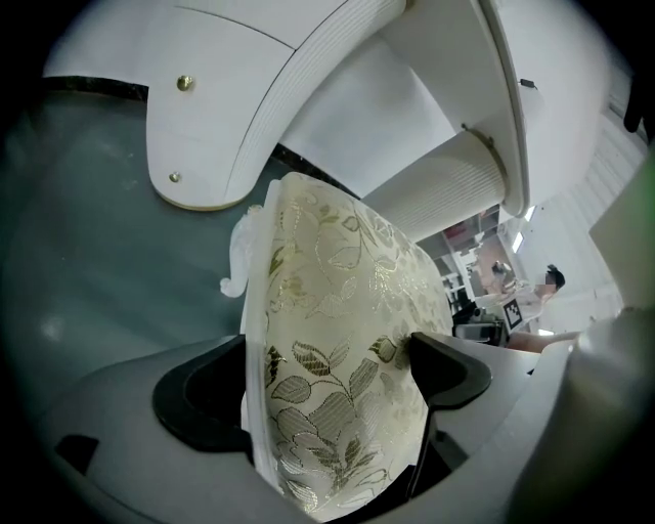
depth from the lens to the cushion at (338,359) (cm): 8.0
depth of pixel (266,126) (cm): 25.8
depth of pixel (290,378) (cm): 6.6
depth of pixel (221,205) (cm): 38.6
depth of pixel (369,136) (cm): 60.8
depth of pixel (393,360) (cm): 9.3
